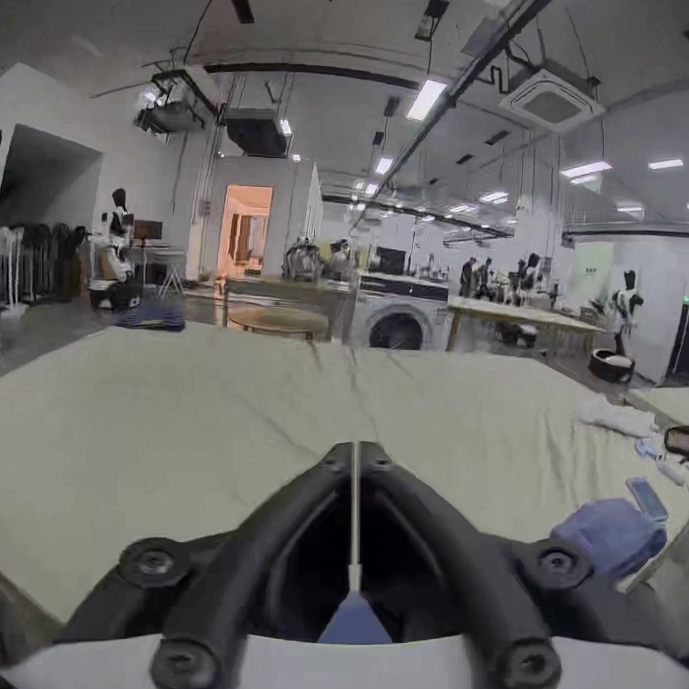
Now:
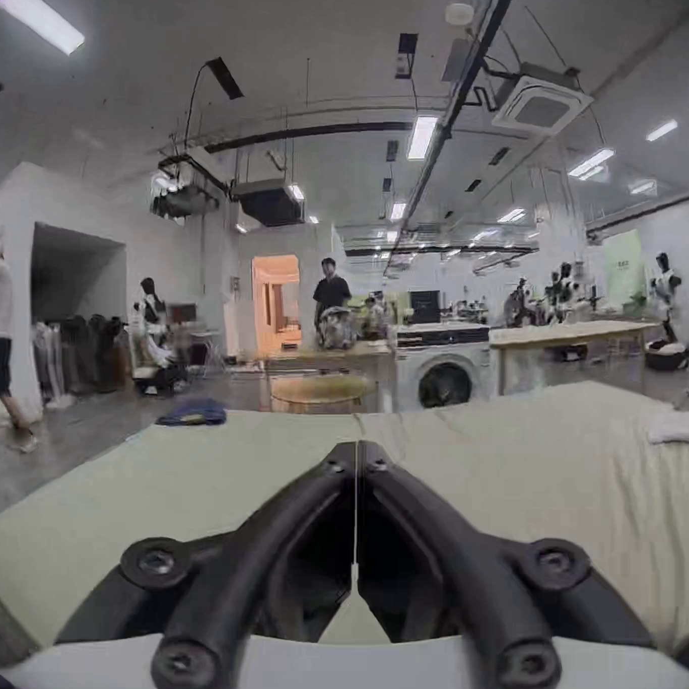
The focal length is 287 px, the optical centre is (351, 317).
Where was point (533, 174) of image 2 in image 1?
[525, 163]
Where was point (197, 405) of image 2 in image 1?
[155, 312]
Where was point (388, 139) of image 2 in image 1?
[390, 94]
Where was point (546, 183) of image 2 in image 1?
[536, 175]
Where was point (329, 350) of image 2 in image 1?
[292, 280]
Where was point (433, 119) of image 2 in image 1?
[441, 85]
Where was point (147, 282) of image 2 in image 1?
[119, 193]
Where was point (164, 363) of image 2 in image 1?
[122, 277]
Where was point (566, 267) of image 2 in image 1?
[534, 257]
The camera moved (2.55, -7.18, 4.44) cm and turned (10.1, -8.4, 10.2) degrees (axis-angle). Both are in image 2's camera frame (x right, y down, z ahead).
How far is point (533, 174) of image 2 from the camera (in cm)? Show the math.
Same point in image 1: (525, 163)
Lens distortion: too large to triangulate
Depth ≈ 584.5 cm
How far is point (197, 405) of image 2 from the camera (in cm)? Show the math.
Same point in image 1: (155, 312)
Lens distortion: too large to triangulate
Depth ≈ 107.5 cm
